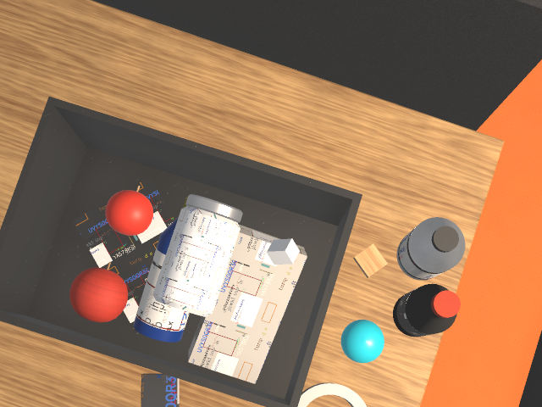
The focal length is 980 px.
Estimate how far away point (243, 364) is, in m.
1.259
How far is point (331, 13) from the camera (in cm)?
145.7
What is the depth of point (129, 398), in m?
1.300
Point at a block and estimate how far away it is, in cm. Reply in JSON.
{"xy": [370, 260], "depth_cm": 131.6}
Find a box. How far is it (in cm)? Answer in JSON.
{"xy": [246, 309], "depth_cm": 124.0}
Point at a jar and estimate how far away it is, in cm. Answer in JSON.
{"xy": [198, 255], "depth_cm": 113.6}
